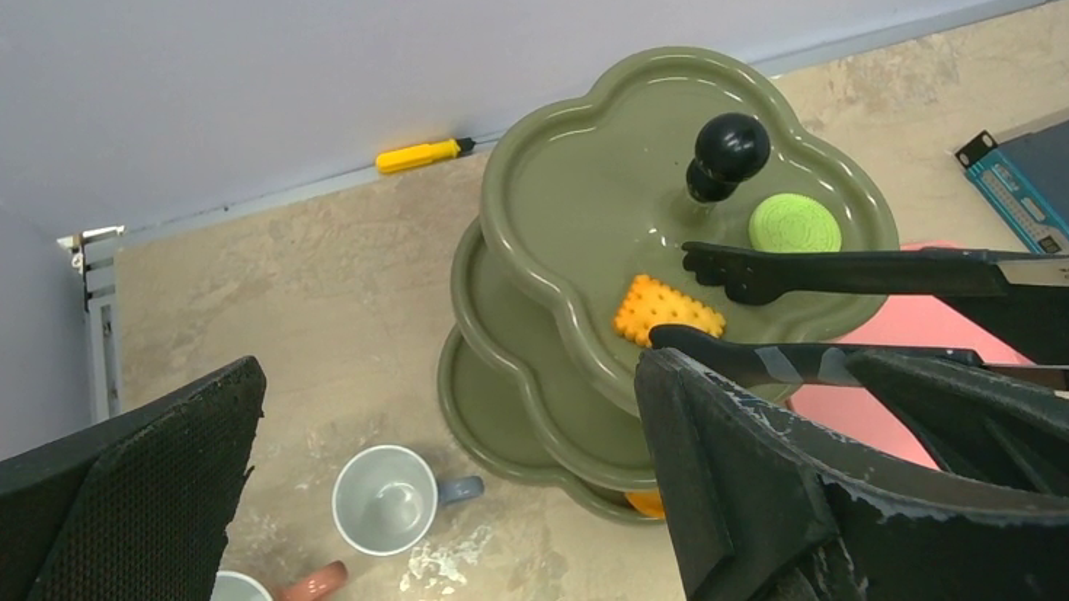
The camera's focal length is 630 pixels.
<question>Looking at this picture, how long is the black knob? Roughly is fine. Don't use digits.</question>
<answer>Four centimetres.</answer>
<question>Looking at the picture, what's the actual width of the black knob? Roughly is fine. Don't use digits.</question>
<answer>Three centimetres.</answer>
<question>Let me know the depth of the black knob. Roughly is fine. Don't use digits.</question>
<answer>Twenty-five centimetres.</answer>
